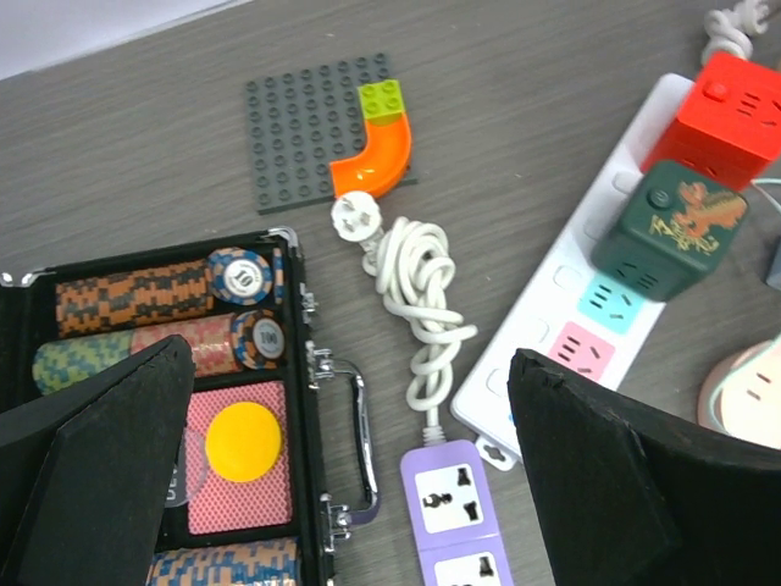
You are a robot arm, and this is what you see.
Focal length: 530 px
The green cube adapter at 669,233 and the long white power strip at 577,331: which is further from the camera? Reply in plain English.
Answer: From the camera's viewpoint, the farther of the green cube adapter at 669,233 and the long white power strip at 577,331 is the long white power strip.
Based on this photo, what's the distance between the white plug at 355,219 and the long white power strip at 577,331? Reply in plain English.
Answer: Going straight from the white plug at 355,219 to the long white power strip at 577,331 covers 16.2 centimeters.
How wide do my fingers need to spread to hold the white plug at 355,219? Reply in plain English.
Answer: To fit around the white plug at 355,219, the fingers should spread 3.8 centimeters.
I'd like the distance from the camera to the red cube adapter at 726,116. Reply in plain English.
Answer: The red cube adapter at 726,116 sits 30.7 centimeters from the camera.
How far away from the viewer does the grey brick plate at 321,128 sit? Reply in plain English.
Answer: The grey brick plate at 321,128 appears at a camera distance of 43.1 centimeters.
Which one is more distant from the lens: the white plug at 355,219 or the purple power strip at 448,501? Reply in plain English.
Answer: When the white plug at 355,219 and the purple power strip at 448,501 are compared by camera distance, the farther is the white plug.
